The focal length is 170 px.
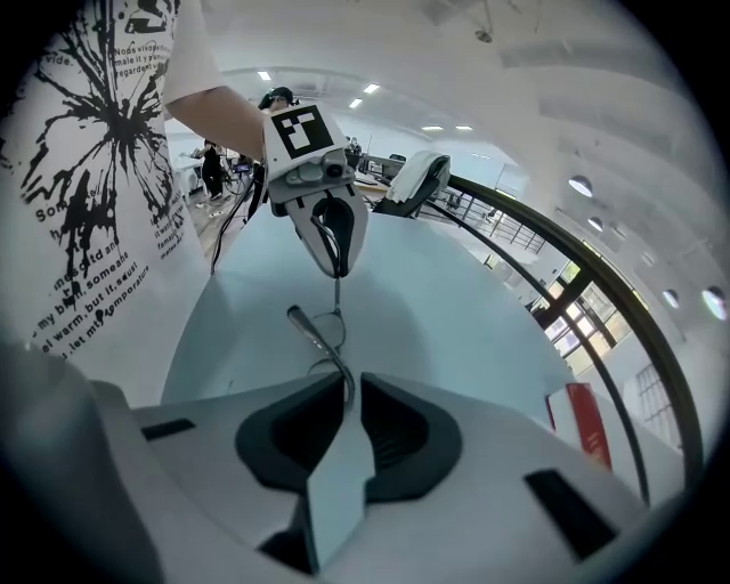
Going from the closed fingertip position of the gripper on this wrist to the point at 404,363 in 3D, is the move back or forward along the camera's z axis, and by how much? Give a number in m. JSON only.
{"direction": "forward", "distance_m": 0.123}

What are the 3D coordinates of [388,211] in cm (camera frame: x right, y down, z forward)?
(22.9, -55.4, 113.7)

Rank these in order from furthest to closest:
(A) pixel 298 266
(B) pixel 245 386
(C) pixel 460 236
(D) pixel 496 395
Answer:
(C) pixel 460 236
(A) pixel 298 266
(D) pixel 496 395
(B) pixel 245 386

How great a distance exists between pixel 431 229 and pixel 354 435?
806 millimetres

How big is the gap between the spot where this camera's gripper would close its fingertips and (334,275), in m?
0.115

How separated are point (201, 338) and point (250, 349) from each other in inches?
3.15

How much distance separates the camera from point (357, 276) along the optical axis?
0.356m

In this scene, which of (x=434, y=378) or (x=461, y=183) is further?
(x=461, y=183)

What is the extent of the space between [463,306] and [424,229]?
1.524 ft

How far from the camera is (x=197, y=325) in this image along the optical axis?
19.9 centimetres

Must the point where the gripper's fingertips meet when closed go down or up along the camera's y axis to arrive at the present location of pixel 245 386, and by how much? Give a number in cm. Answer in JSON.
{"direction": "down", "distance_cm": 5.9}

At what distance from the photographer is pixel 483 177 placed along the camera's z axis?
3617 millimetres

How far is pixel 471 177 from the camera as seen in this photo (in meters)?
3.872

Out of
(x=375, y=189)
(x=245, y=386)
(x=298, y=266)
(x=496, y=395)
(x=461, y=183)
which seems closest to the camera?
(x=245, y=386)

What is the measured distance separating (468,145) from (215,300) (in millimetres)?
6304

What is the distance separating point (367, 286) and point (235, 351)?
9.80 inches

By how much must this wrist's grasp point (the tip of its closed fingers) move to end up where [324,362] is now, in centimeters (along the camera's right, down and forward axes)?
(-3.3, 4.0, 10.3)

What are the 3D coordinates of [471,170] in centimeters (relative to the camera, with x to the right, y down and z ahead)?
(331.2, -342.4, 377.2)

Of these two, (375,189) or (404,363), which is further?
(375,189)

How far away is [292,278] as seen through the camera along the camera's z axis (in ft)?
1.026

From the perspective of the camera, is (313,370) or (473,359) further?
(473,359)

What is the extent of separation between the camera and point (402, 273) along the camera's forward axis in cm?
39.9

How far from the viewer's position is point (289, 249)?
385 mm

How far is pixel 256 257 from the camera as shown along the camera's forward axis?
0.341 meters

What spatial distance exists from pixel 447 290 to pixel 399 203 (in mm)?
883

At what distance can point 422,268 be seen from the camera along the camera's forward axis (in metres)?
0.437

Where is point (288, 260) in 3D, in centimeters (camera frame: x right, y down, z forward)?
(-14.6, -6.3, 35.3)
